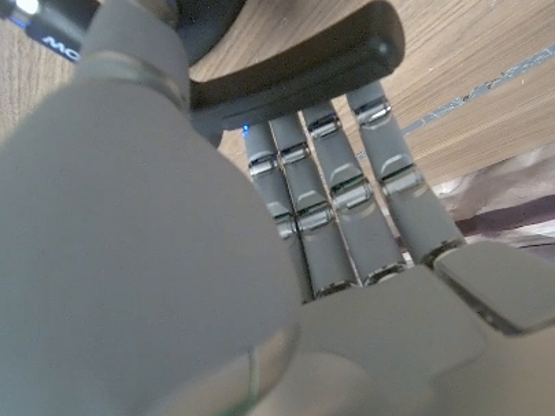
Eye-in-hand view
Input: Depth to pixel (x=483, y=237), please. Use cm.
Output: 47.5cm
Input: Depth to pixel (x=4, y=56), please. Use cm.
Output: 22.7cm
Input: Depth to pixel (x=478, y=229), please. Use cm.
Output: 48.2cm
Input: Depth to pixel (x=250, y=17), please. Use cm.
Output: 20.3cm
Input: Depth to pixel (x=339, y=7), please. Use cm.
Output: 19.8cm
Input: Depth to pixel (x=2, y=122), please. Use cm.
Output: 29.2cm
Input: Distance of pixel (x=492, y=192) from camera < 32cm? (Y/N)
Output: N
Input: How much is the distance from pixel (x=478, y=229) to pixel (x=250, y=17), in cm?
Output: 47.9cm
